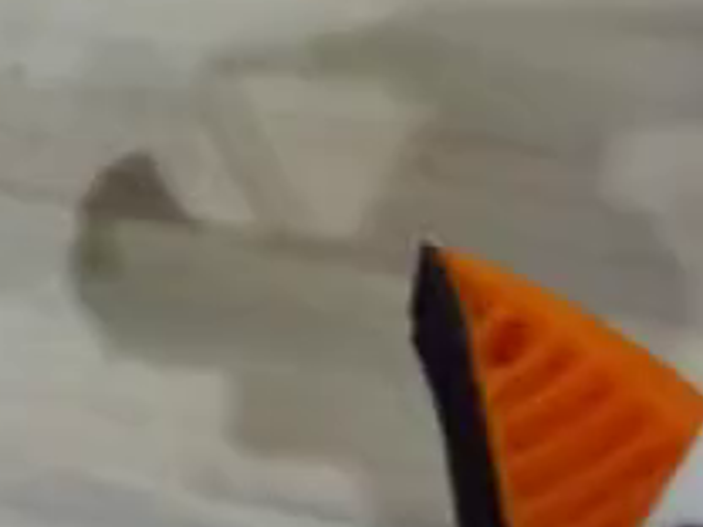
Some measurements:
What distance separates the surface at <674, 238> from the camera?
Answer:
17.2in or so.
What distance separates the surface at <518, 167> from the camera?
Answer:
16.9in or so.
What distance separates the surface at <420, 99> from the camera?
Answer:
16.7in or so.
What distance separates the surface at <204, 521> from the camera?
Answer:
17.3in or so.
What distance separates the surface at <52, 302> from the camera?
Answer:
16.7in or so.
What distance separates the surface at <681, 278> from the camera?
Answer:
17.3in or so.
